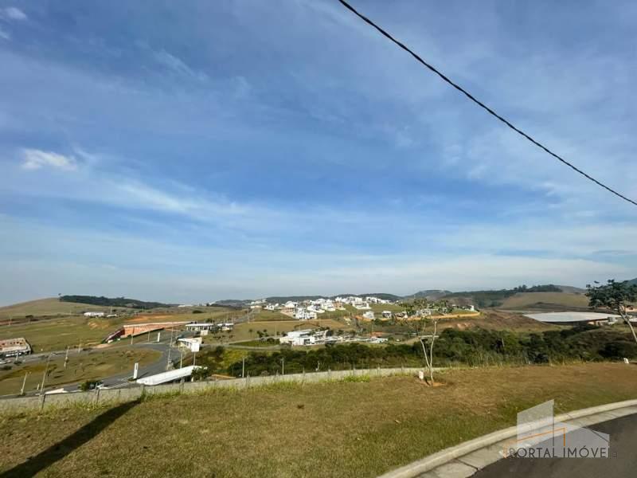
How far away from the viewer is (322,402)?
1149 cm

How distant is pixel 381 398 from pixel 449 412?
8.50ft

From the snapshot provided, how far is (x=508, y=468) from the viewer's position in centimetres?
684

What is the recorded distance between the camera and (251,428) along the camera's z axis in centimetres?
873

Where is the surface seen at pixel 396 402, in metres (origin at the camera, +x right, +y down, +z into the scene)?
(2.78, 5.87, 11.56)

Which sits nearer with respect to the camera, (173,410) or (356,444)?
(356,444)

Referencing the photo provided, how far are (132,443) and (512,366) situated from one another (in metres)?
21.8

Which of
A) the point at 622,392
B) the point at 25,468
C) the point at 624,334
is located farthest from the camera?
the point at 624,334

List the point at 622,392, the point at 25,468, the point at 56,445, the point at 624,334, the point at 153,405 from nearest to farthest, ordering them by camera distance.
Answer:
the point at 25,468 < the point at 56,445 < the point at 153,405 < the point at 622,392 < the point at 624,334

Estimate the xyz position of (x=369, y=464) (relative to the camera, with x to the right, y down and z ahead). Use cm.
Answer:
(101, 452, 645)

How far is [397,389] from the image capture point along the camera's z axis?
45.8ft

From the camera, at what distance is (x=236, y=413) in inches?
395

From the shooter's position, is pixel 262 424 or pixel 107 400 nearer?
pixel 262 424

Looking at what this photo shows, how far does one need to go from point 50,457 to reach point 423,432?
334 inches

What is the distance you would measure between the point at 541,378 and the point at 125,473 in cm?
1789

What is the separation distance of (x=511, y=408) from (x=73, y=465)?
12338mm

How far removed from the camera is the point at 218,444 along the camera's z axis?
7.46 metres

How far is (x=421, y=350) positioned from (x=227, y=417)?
53159 mm

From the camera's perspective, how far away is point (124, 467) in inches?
247

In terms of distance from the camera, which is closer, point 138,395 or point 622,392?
point 138,395

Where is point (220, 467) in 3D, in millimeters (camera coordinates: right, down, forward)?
(-1928, 4473, 6320)

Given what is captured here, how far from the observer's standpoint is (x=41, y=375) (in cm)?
6725

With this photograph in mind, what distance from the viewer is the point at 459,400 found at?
11.9 metres
